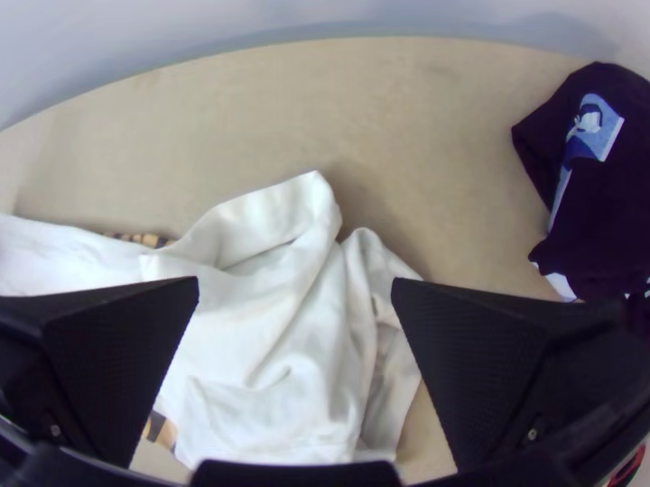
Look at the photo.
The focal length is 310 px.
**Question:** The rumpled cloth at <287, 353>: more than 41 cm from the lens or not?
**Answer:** No.

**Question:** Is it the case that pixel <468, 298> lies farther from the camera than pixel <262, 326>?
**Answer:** No.

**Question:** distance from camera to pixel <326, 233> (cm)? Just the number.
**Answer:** 19

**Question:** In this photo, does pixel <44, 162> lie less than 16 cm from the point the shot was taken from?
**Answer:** No.

